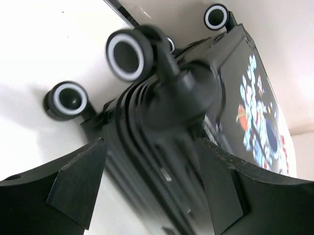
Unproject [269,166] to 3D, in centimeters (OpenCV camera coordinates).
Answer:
(18.4, 7.6, 31.5)

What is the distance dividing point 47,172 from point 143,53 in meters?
0.135

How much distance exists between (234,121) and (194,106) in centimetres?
7.8

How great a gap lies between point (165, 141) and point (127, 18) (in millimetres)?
392

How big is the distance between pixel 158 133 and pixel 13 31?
0.270 metres

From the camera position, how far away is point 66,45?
1.120ft

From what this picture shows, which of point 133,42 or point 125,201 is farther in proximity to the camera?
point 125,201

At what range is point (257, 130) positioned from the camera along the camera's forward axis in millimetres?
311

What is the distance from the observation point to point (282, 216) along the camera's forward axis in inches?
2.09

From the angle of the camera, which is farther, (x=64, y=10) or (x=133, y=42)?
(x=64, y=10)

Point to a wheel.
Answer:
(125, 55)

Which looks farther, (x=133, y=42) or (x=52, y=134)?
(x=52, y=134)

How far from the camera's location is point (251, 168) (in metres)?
0.085

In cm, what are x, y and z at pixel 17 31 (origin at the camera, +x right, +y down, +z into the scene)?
(-21.4, -13.5, 28.9)

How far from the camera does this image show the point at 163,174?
0.785ft

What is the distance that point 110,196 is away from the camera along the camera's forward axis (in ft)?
1.116

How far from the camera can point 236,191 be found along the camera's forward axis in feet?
0.249

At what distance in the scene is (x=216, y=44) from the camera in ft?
0.953
